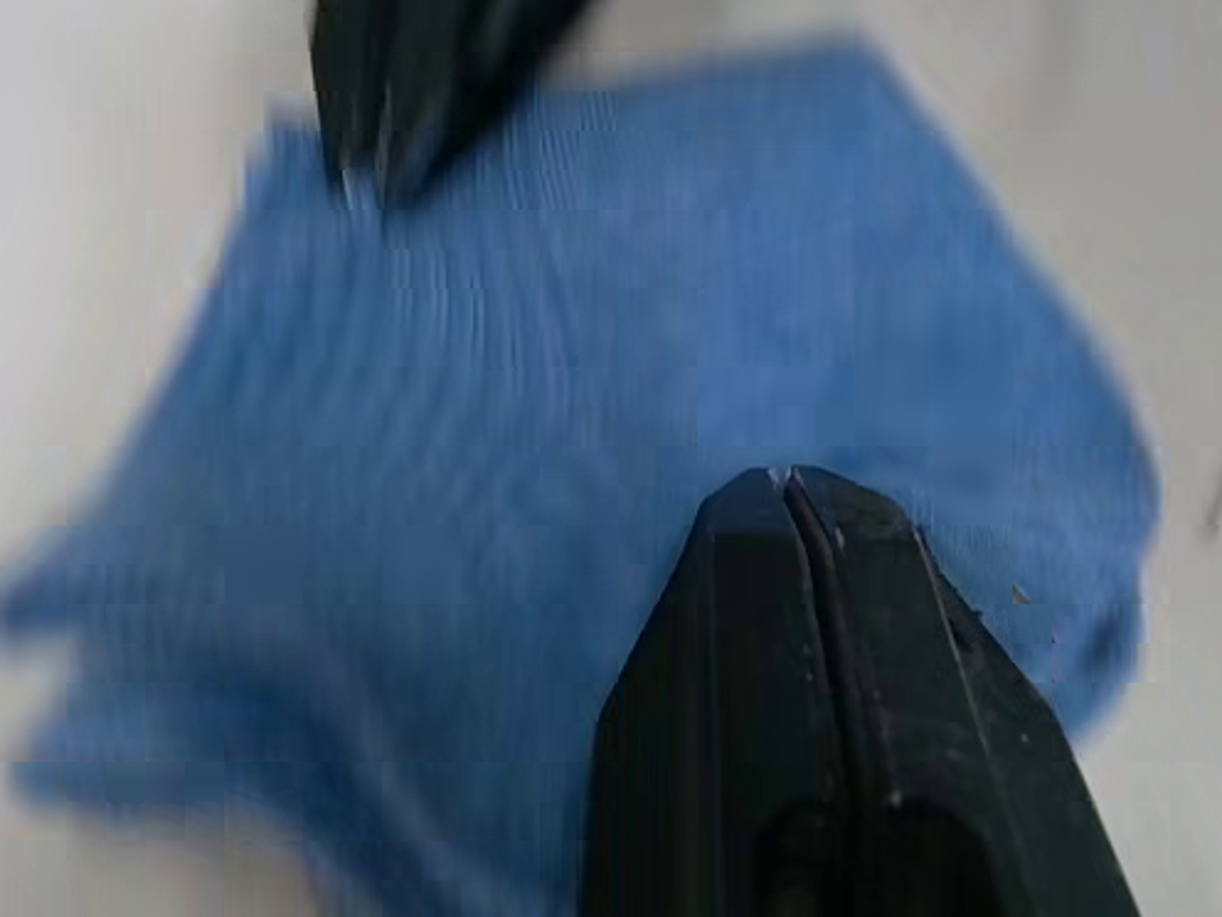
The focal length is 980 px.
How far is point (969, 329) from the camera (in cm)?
11.3
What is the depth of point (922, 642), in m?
0.066
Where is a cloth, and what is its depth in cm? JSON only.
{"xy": [356, 585], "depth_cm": 8.9}
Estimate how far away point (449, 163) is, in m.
0.117
